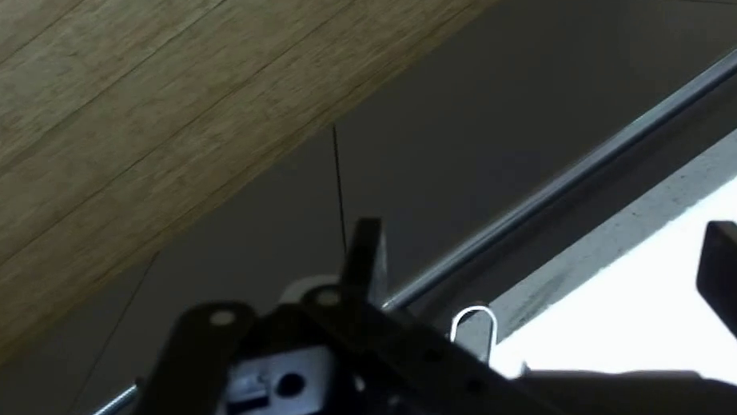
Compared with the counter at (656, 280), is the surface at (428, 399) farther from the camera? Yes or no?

no

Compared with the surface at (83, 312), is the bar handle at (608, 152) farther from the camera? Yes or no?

no

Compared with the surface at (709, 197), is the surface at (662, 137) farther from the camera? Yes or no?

yes

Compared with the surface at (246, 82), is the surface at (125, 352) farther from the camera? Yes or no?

no

